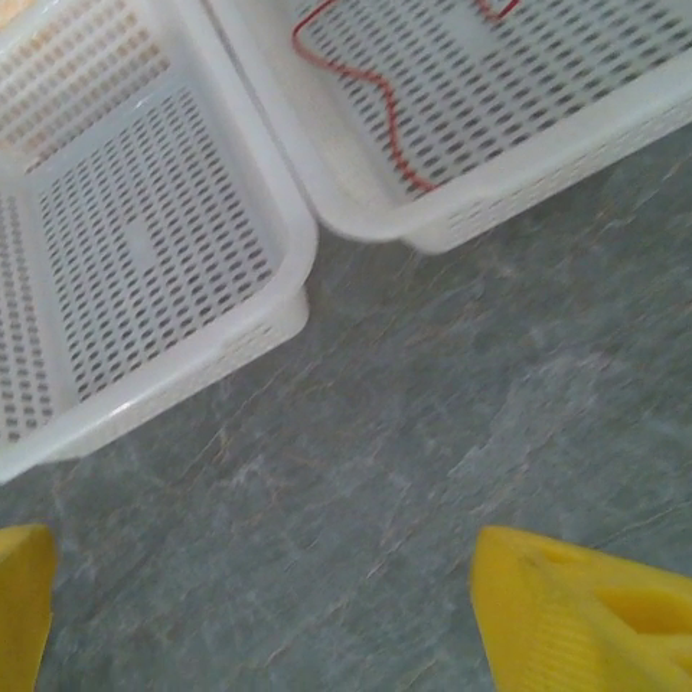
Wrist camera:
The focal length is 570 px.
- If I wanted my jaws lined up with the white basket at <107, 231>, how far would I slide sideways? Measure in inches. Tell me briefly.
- Best guess: 5.0 in left.
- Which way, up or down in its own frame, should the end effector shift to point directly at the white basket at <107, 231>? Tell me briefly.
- Shift down.
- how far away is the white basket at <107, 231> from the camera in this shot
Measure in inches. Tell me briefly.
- Its depth is about 17.9 in.
